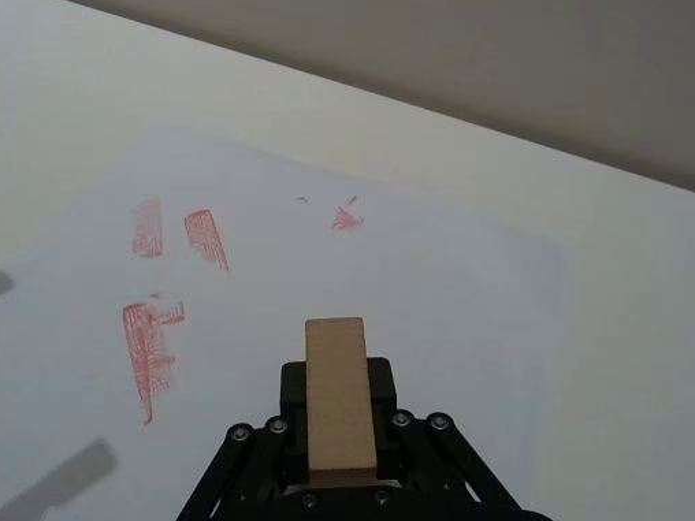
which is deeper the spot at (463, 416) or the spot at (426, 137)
The spot at (426, 137)
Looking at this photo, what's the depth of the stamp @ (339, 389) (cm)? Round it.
15 centimetres
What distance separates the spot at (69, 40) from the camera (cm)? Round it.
29 centimetres
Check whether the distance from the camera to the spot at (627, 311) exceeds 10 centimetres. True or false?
True
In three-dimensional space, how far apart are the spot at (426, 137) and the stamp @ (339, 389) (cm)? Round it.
17 centimetres
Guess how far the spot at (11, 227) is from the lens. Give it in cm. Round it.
21 centimetres
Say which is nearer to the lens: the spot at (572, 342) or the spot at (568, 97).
The spot at (572, 342)
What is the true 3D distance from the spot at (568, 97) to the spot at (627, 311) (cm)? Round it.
11 centimetres
